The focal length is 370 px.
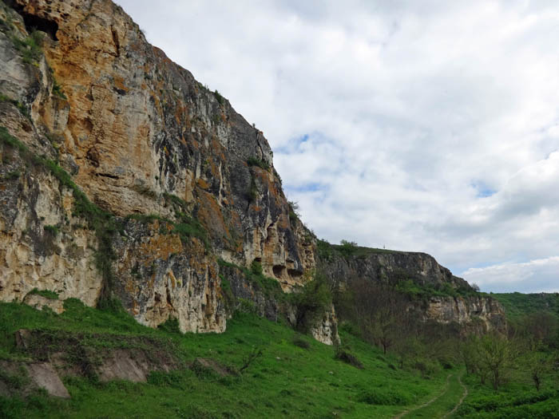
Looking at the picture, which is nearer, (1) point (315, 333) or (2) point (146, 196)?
(2) point (146, 196)

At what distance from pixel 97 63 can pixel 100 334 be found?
20.9 metres

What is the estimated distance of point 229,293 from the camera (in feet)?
110

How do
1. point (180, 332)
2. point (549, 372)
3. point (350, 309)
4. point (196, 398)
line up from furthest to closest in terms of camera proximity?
point (350, 309)
point (549, 372)
point (180, 332)
point (196, 398)

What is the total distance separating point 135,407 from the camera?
10664mm

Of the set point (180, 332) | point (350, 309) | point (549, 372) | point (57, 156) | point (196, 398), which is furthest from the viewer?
point (350, 309)

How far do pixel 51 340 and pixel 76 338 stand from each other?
2.40ft

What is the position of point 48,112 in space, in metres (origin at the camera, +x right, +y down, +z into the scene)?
(-13.53, -5.70, 21.73)

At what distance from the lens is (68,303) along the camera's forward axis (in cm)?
1695

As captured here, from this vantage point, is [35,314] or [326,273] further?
[326,273]

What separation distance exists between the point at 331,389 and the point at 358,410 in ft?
12.6

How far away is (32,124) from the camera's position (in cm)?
1802

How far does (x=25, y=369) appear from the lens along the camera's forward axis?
950 cm

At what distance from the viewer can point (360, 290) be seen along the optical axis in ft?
248

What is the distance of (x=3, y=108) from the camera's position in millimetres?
16641

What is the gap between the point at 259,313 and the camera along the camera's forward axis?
3797 cm

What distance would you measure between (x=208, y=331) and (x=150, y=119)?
1664cm

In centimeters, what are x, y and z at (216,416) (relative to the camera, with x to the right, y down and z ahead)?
(-199, 657, 1179)

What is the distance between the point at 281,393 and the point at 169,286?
1052 cm

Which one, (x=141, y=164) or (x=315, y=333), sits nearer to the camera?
(x=141, y=164)

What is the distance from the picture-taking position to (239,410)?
13398mm

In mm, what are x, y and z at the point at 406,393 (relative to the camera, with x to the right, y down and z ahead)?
(8118, 11779, 23812)

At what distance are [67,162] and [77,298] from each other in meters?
8.48
